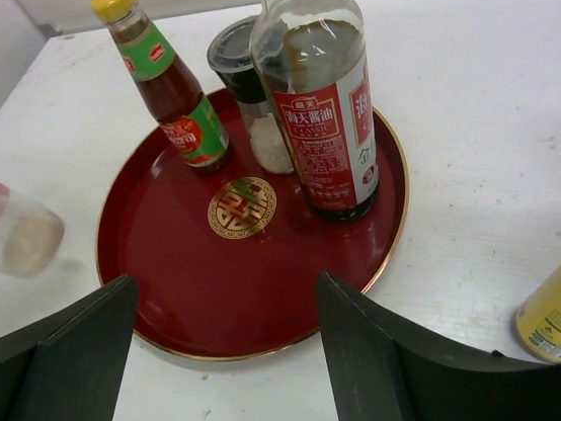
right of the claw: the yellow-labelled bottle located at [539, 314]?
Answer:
yes
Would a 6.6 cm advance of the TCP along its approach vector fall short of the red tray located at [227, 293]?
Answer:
yes
